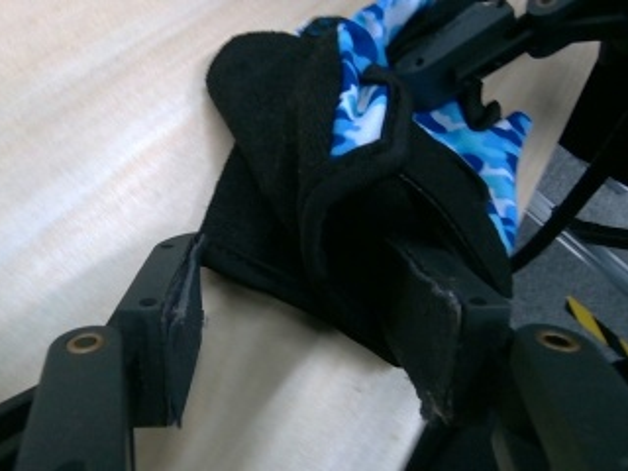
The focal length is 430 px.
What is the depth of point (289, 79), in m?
0.131
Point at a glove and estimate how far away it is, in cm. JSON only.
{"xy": [367, 232], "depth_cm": 9.3}
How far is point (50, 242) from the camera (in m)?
0.105
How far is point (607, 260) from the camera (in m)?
1.165
